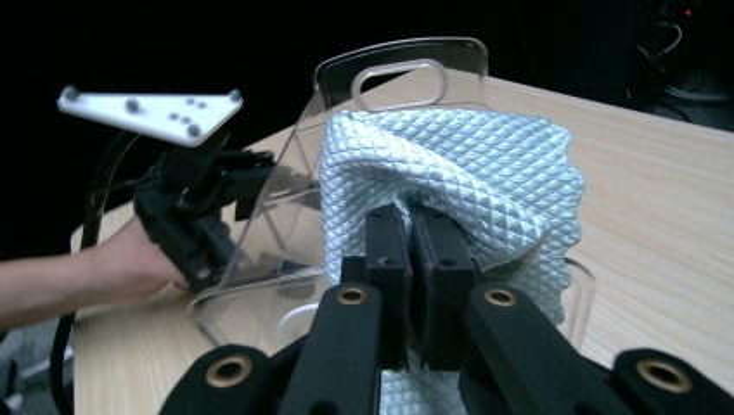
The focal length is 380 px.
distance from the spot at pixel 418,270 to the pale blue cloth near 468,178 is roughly 25 millimetres
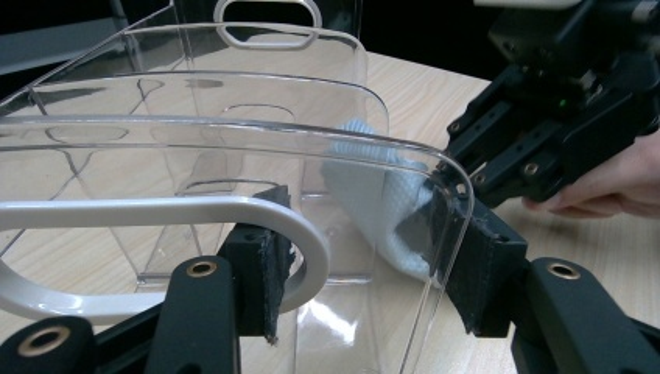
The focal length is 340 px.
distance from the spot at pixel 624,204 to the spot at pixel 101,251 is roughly 332 millimetres
